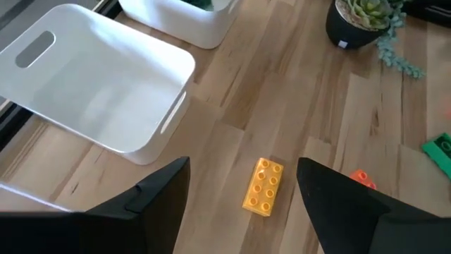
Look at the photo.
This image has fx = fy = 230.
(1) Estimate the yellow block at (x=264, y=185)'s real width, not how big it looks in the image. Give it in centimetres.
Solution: 3.4 cm
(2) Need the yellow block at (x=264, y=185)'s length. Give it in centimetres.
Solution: 6.4 cm
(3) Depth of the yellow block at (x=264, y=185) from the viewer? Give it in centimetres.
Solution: 27.3 cm
